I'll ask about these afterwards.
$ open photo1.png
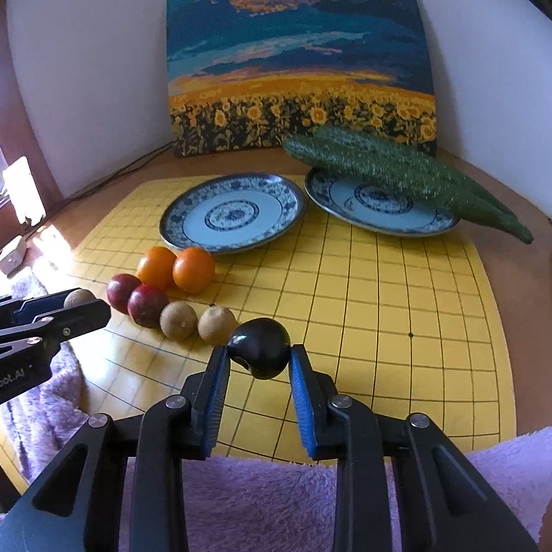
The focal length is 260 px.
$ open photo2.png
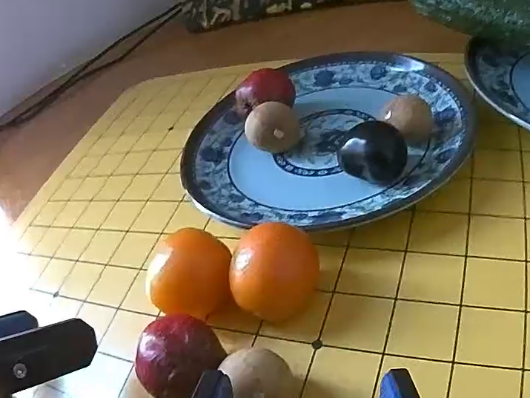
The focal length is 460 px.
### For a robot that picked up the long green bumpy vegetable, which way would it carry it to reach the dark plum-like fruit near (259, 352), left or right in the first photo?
left

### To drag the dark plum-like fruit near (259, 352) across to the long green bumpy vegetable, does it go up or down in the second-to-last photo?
up

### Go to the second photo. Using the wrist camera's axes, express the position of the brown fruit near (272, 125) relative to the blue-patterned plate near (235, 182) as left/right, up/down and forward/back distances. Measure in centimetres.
right: 1.9 centimeters, up: 2.6 centimeters, back: 0.8 centimeters

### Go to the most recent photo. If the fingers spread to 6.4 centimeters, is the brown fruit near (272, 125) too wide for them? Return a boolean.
false

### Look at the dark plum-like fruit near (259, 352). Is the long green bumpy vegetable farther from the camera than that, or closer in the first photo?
farther

